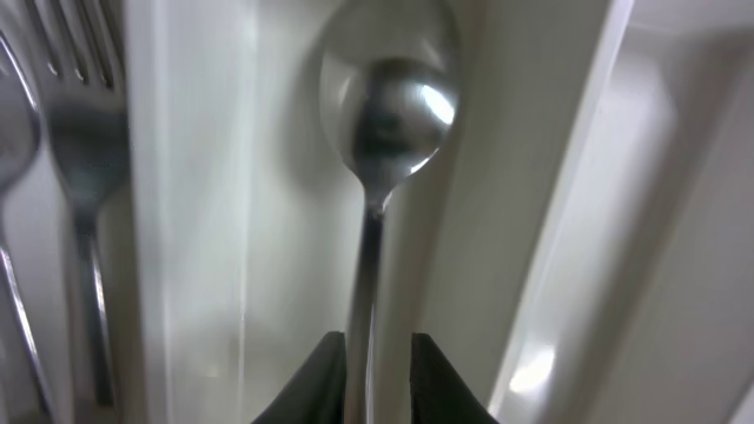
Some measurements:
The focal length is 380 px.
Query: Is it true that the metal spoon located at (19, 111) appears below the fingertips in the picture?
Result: No.
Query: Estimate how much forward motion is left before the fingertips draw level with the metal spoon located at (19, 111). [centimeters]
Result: Something like 4.6 centimeters.
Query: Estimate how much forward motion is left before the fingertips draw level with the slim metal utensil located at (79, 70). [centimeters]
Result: Something like 5.0 centimeters.
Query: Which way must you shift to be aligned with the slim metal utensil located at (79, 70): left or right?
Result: The answer is left.
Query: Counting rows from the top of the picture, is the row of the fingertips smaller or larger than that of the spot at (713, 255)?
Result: The row number is larger for the fingertips.
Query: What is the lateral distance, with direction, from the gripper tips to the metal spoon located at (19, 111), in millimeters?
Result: From here, 109 millimeters to the left.
